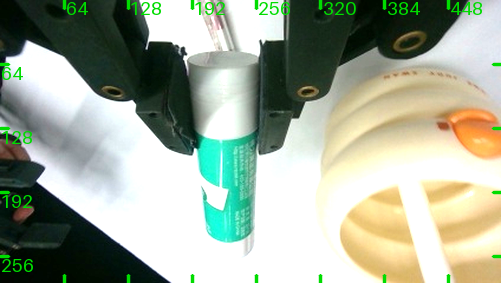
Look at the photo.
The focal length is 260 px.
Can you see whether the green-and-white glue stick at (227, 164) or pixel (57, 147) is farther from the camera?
Pixel (57, 147) is more distant.
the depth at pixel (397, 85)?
14.7 cm from the camera.
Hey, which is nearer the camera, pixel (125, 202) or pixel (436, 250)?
Pixel (436, 250), it seems.
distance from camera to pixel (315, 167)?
Depth: 23.0 cm.
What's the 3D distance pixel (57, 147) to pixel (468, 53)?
Straight line: 44.2 cm.
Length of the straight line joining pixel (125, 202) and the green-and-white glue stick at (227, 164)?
32.9 cm or so.
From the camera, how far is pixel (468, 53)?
About 15.1 cm.
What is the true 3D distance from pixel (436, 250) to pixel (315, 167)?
Estimated: 11.6 cm.
